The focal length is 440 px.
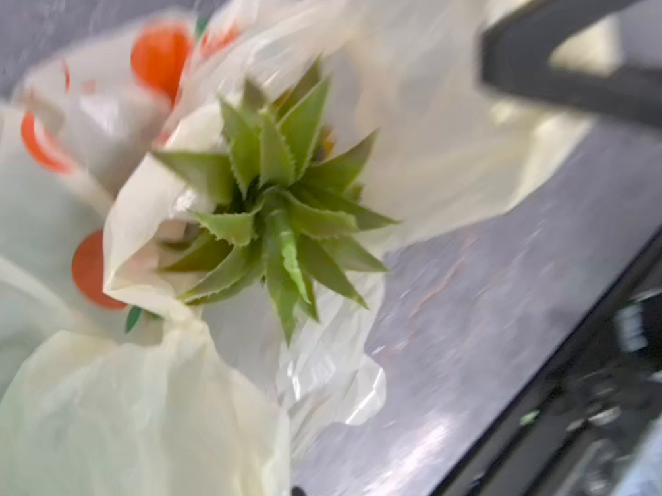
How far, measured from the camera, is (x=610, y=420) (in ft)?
1.215

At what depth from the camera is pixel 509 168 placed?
0.468 ft

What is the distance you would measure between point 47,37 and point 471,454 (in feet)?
1.535

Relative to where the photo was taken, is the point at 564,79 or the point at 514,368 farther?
the point at 514,368

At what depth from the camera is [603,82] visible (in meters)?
0.115

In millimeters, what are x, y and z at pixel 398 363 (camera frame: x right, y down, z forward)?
(50, 84, 348)

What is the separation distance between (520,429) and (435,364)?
0.264 ft

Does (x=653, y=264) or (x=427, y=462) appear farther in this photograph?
(x=653, y=264)

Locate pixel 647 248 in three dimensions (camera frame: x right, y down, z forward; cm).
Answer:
(28.9, 0.2, 45.1)

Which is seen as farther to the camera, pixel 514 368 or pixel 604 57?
pixel 514 368

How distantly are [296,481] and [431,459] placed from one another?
0.333 feet

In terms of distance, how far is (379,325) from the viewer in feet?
1.159

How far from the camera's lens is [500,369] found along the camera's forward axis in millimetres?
371

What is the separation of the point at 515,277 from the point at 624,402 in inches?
4.62

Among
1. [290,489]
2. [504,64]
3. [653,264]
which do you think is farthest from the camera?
[653,264]

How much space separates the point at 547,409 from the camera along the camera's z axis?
1.218ft

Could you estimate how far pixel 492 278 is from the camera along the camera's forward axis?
39.6 cm

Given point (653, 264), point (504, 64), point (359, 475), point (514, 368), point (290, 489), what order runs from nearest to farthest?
1. point (290, 489)
2. point (504, 64)
3. point (359, 475)
4. point (514, 368)
5. point (653, 264)

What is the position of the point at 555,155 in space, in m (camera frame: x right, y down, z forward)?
(0.064, -0.025, 0.139)

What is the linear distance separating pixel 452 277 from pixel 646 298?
0.505 feet

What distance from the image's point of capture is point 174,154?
0.159 meters

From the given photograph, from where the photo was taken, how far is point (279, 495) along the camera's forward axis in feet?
0.272

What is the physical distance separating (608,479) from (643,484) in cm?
3.0
